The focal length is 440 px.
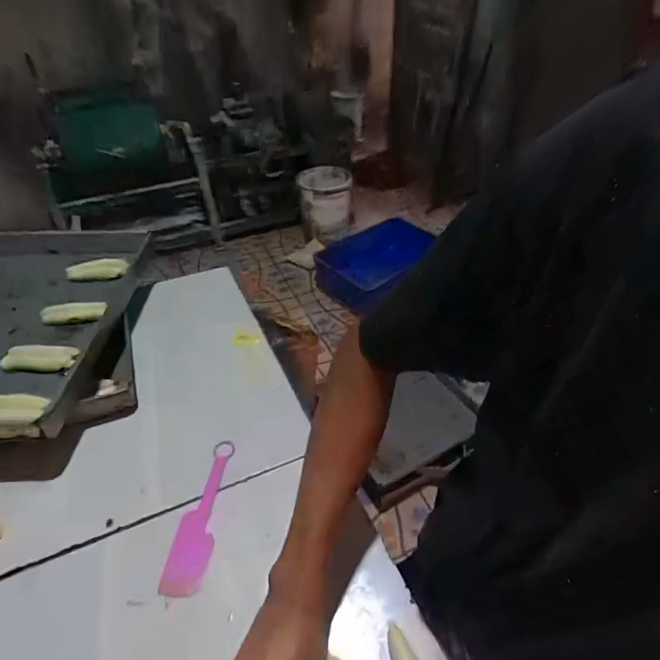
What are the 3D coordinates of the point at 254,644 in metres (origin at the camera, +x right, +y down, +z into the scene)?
(-0.063, 0.262, 0.369)

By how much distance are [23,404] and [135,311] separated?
0.353 metres

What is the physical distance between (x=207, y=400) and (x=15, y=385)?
0.270 m

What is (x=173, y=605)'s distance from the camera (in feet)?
1.494

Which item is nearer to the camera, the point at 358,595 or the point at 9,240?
the point at 358,595

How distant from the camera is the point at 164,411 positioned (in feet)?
2.402

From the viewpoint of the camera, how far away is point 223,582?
469 millimetres

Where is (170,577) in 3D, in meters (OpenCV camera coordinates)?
(-0.171, 0.264, 0.474)

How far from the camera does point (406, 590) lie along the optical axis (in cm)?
45.5

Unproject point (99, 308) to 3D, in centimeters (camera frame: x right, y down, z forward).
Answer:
(-36.8, -3.4, 70.6)

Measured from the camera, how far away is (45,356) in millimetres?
629

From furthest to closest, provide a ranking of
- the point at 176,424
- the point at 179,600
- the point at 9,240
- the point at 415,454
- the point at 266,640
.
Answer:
the point at 415,454 > the point at 9,240 > the point at 176,424 > the point at 179,600 > the point at 266,640

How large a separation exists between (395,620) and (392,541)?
99.6cm

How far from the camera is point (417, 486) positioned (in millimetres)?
1449

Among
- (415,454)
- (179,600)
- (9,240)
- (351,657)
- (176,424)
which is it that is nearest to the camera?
(351,657)

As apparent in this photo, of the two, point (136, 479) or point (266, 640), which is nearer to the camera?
point (266, 640)

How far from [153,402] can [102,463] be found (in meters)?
0.132

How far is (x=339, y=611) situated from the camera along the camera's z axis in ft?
1.460

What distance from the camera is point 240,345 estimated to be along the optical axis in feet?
2.423

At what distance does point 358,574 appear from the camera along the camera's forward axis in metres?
0.470

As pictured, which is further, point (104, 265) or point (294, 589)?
point (104, 265)

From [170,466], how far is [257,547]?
339 millimetres

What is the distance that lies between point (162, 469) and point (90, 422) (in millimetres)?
195
